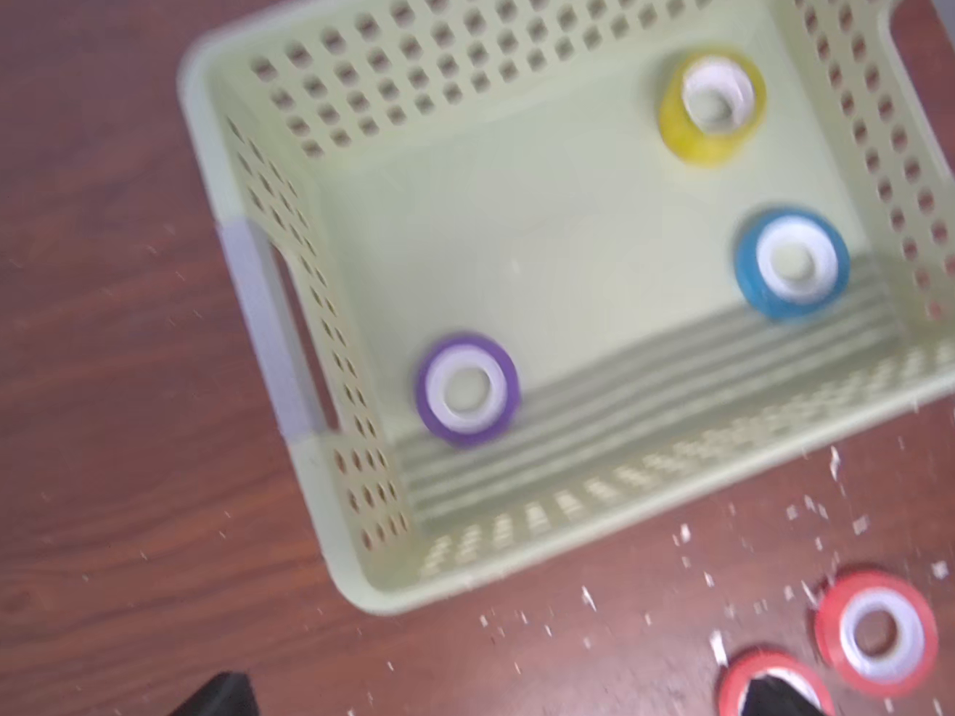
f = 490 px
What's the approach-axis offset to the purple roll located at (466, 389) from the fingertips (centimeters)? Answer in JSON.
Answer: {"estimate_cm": 17}
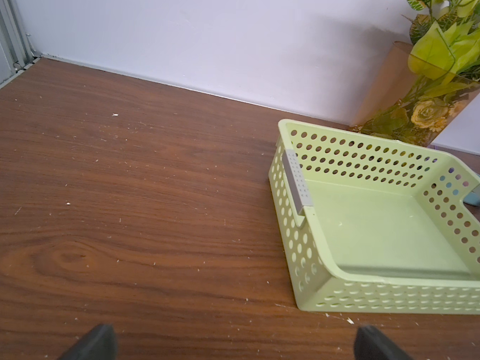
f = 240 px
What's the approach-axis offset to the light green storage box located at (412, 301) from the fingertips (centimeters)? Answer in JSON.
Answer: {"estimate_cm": 9}
